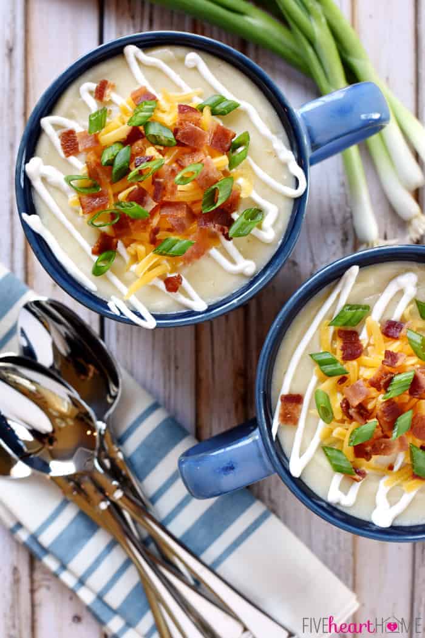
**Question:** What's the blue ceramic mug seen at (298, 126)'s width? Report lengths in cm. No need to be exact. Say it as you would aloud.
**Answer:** eleven centimetres

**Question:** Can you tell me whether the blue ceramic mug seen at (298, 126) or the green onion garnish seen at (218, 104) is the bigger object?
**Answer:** the blue ceramic mug

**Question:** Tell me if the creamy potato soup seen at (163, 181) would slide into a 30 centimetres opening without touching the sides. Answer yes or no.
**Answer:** yes

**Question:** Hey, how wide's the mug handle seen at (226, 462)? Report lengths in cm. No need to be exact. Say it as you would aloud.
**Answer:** two centimetres

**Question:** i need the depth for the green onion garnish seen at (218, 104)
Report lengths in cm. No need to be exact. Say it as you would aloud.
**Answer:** forty-four centimetres

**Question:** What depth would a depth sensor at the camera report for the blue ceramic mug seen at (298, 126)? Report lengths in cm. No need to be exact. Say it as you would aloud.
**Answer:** forty-four centimetres

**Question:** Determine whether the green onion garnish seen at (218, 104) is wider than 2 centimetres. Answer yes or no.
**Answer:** no

